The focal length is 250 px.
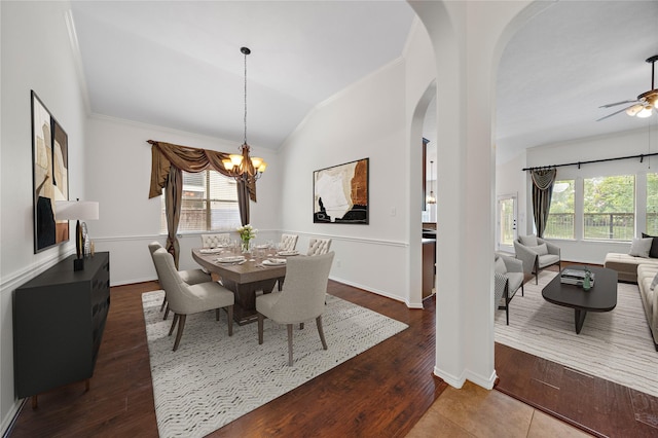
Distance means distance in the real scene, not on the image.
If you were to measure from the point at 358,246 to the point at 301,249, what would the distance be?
69.7 inches

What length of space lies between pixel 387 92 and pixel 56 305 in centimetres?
413

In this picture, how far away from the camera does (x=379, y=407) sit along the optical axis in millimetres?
1630

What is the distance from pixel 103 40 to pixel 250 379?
4.23 meters

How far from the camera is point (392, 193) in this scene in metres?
3.65

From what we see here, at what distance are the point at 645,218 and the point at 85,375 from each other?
9.17 m

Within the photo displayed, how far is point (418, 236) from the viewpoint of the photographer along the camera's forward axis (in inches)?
134

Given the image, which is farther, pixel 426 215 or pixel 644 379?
pixel 426 215

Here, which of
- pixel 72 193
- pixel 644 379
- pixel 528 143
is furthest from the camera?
pixel 528 143

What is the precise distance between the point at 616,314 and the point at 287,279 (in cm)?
409

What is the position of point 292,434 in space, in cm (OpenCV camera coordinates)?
(-21, 124, 143)

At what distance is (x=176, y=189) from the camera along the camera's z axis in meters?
4.87

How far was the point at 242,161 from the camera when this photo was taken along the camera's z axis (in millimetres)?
3322

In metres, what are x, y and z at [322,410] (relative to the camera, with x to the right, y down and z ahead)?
(-0.04, 1.24, 1.60)

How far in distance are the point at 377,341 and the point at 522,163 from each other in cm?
721

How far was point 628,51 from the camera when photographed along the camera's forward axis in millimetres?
2830

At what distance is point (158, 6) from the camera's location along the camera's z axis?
8.66ft

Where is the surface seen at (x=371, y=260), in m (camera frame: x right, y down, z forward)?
(0.69, 0.67, 4.00)

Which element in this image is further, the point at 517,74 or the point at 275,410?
the point at 517,74

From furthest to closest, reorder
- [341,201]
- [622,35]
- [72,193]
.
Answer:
[341,201], [72,193], [622,35]

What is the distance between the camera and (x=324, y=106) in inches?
191

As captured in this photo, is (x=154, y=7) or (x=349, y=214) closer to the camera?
(x=154, y=7)

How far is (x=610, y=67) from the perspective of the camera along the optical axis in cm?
313
